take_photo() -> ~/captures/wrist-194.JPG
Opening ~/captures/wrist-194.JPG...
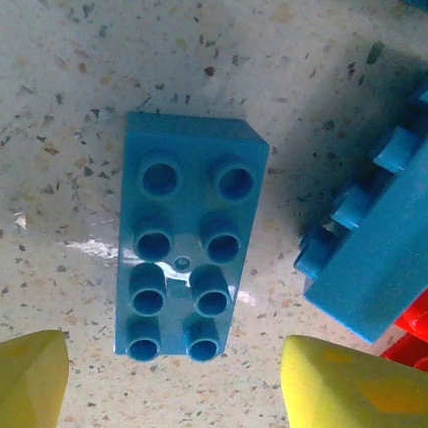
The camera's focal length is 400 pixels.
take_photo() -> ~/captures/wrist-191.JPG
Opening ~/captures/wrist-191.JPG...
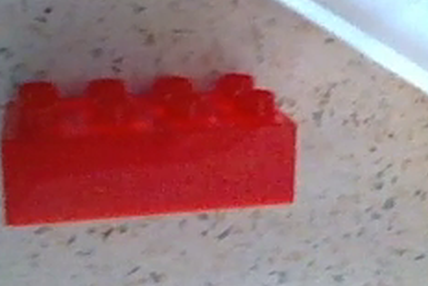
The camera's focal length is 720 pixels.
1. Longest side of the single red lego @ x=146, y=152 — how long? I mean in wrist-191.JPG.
0.063 meters
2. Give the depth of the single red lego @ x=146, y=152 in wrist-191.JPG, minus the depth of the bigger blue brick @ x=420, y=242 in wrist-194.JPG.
0.071 meters
